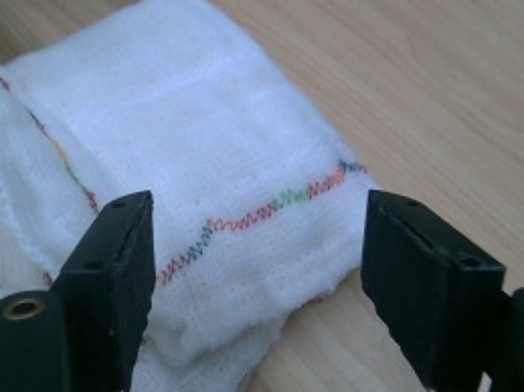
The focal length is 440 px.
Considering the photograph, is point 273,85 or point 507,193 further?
point 507,193

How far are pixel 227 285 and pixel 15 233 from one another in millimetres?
60

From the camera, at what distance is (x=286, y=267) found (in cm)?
13.6

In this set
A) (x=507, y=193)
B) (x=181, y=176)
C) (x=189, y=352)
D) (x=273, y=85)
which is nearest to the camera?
(x=189, y=352)

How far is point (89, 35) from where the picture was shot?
0.165 metres

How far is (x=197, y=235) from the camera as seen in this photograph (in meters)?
0.136

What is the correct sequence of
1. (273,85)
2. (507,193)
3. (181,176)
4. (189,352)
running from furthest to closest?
(507,193), (273,85), (181,176), (189,352)

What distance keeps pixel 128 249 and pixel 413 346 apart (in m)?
0.053

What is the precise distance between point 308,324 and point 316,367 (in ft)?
0.045

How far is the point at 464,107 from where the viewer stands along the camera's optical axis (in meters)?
0.221

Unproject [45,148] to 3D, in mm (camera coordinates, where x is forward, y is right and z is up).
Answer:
(125, -64, 14)

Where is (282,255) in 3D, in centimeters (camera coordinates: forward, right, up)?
(13.7, 0.6, -1.8)

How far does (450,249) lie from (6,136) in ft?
0.368

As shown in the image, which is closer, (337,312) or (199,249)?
(199,249)

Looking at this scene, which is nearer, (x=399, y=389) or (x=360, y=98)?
(x=399, y=389)

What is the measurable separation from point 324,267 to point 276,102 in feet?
0.206

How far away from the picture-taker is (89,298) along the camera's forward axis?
0.215 ft

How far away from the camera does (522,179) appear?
0.203m

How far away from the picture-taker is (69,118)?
5.79 inches

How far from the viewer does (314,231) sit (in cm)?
14.2

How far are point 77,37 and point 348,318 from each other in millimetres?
146

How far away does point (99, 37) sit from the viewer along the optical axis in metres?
0.164

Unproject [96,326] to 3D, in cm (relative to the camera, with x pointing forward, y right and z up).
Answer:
(6.7, -2.6, -2.0)
